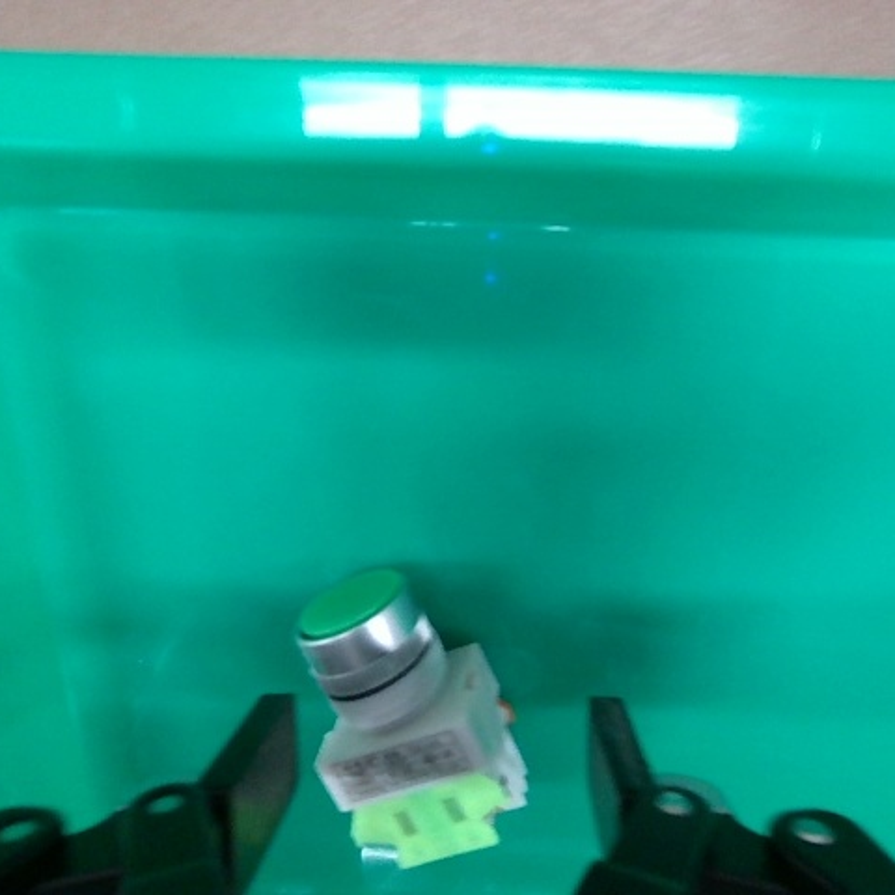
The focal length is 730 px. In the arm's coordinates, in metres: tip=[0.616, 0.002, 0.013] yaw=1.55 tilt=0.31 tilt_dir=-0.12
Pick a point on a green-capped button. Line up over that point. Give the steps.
Green-capped button: pixel (386, 698)
Where the gripper would land: (441, 729)
Offset right in the picture ≈ -0.009 m
Offset up in the picture ≈ 0.017 m
Picture right, in the arm's axes = (cos(yaw), sin(yaw)) = (cos(1.55), sin(1.55)) = (0.021, 1.000)
Picture up, in the arm's axes = (-sin(yaw), cos(yaw)) = (-1.000, 0.021)
Move = offset right * picture right + offset up * picture up = -0.009 * (0.021, 1.000) + 0.017 * (-1.000, 0.021) = (-0.017, -0.009) m
Target = tip + move = (0.616, 0.002) + (-0.017, -0.009) = (0.599, -0.007) m
Distance to move = sqrt((-0.017)^2 + (-0.009)^2) = 0.019 m
Lined up already (within 0.02 m)? 0.019 < 0.02, so yes
